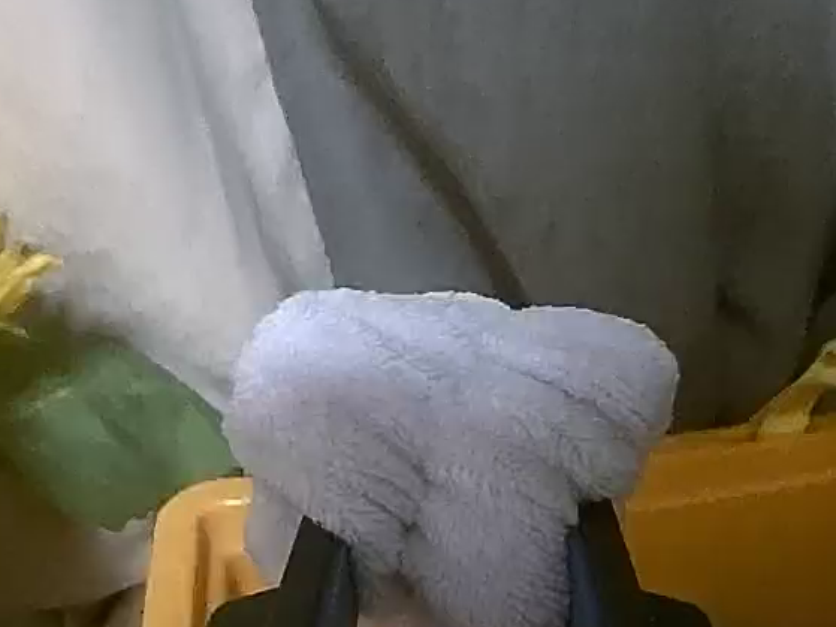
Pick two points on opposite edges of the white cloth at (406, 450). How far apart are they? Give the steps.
True span: about 4.8 cm
Edges: (234, 379), (573, 520)
Span in the image = sqrt((573 - 234)^2 + (520 - 379)^2) = 367 px
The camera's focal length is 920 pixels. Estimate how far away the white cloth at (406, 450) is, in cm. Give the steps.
Distance from the camera = focal length * true span / span in the image = 920 * 4.8 / 367 = 12.0 cm
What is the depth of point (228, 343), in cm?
30.9
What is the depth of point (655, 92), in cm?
27.6
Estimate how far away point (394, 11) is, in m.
0.29
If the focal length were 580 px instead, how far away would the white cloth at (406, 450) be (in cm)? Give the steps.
Distance from the camera = focal length * true span / span in the image = 580 * 4.8 / 367 = 7.6 cm
